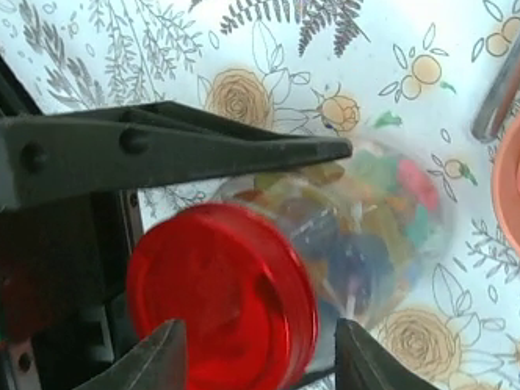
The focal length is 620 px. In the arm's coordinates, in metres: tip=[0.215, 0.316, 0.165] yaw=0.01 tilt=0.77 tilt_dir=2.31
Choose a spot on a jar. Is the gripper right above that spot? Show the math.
Jar: at (298, 251)
Going straight down, the gripper lands at: (372, 257)
Error right in the picture ≈ -0.012 m
Error up in the picture ≈ 0.008 m
Picture right, in the arm's axes = (cos(yaw), sin(yaw)) = (cos(0.01), sin(0.01)) = (1.000, 0.010)
Picture up, in the arm's axes = (-sin(yaw), cos(yaw)) = (-0.010, 1.000)
Move = error right × picture right + error up × picture up = -0.012 × (1.000, 0.010) + 0.008 × (-0.010, 1.000) = (-0.012, 0.008) m
Target = tip + move = (0.215, 0.316) + (-0.012, 0.008) = (0.203, 0.324) m
Distance to move = √((-0.012)² + 0.008²) = 0.014 m
Lined up (within 0.02 m)? 0.014 < 0.02, so yes
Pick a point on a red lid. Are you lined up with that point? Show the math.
Red lid: at (213, 267)
Going straight down, the gripper lands at: (372, 257)
Error right in the picture ≈ -0.031 m
Error up in the picture ≈ 0.004 m
Picture right, in the arm's axes = (cos(yaw), sin(yaw)) = (cos(0.01), sin(0.01)) = (1.000, 0.010)
Picture up, in the arm's axes = (-sin(yaw), cos(yaw)) = (-0.010, 1.000)
Move = error right × picture right + error up × picture up = -0.031 × (1.000, 0.010) + 0.004 × (-0.010, 1.000) = (-0.031, 0.004) m
Target = tip + move = (0.215, 0.316) + (-0.031, 0.004) = (0.184, 0.320) m
Distance to move = √((-0.031)² + 0.004²) = 0.031 m
Lined up (within 0.02 m)? 0.031 ≥ 0.02, so no
